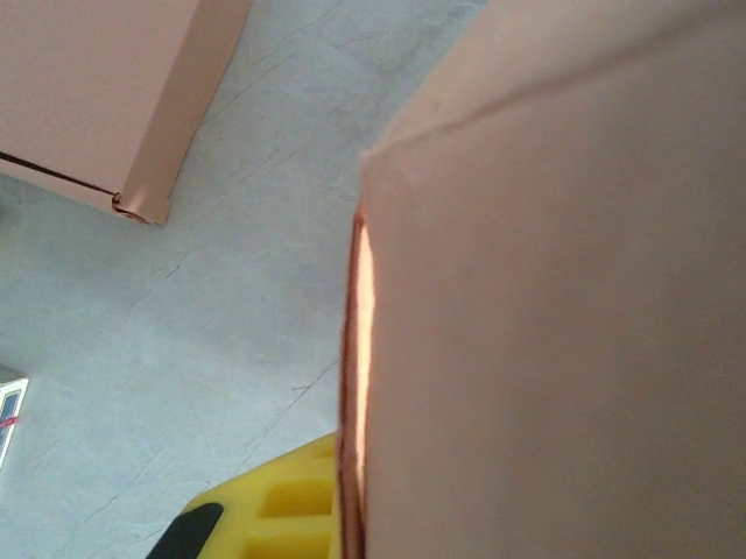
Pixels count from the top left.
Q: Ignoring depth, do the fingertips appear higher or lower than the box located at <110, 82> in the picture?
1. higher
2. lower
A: 2
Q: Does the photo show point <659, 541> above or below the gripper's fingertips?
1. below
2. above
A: 1
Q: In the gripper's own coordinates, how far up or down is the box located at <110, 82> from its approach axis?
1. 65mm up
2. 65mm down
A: 1
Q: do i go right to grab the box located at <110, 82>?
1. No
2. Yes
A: 1
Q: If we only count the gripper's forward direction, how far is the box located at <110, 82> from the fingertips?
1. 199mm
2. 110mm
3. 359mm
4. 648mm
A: 2
